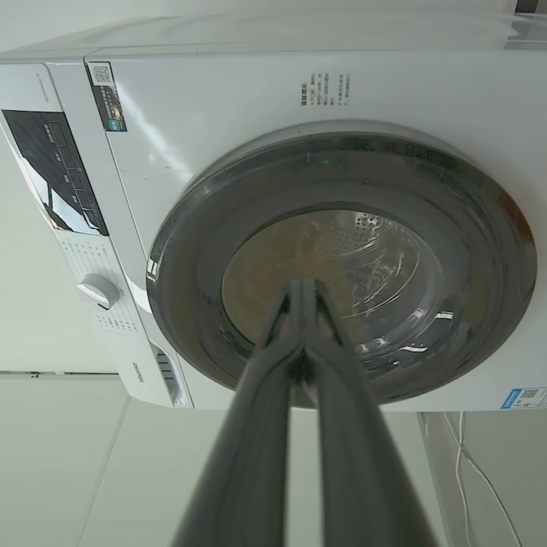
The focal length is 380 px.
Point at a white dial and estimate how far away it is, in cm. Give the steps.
Location: (99, 289)
Edge pixels: (84, 279), (115, 301)
Span in pixels = sqrt((115 - 84)^2 + (301 - 279)^2) = 38 px
True span: about 5.3 cm
Depth = focal length * true span / span in pixels = 380 * 5.3 / 38 = 53.0 cm
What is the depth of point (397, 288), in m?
0.586
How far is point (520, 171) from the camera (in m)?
0.414
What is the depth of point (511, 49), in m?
0.343
